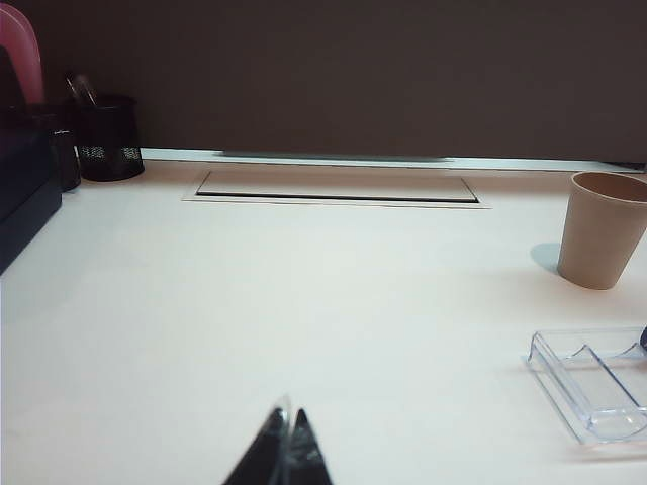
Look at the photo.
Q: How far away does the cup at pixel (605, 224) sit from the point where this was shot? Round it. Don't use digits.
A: thirty-nine centimetres
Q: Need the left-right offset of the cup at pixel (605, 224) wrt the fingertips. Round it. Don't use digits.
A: right: twenty-four centimetres
